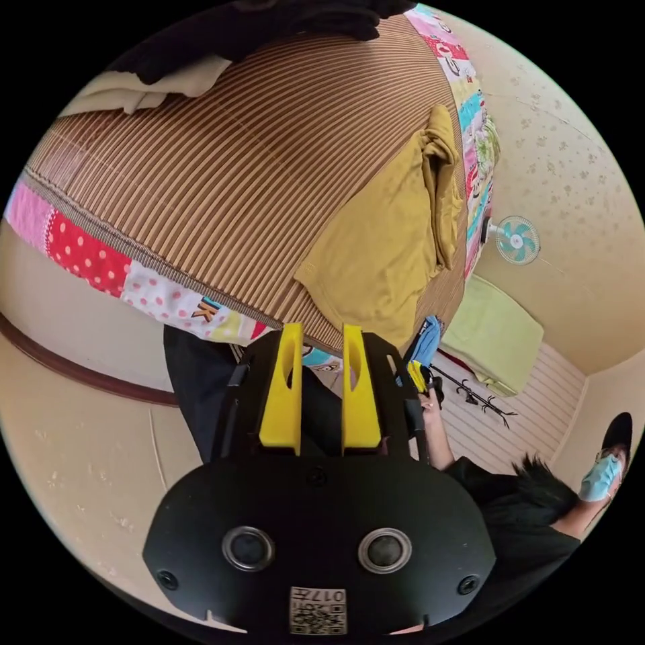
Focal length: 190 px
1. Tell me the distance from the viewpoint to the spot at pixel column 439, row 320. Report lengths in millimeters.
Looks like 1011 mm.
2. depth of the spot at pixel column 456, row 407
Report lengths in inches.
81.0 in, roughly.
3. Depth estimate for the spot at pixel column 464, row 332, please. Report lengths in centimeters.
Its depth is about 189.2 cm.
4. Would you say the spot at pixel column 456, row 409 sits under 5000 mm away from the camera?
Yes
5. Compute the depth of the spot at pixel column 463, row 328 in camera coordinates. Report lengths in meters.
Roughly 1.901 m.
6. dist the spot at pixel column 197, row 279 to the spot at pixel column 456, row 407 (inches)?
Somewhere around 113.6 in.
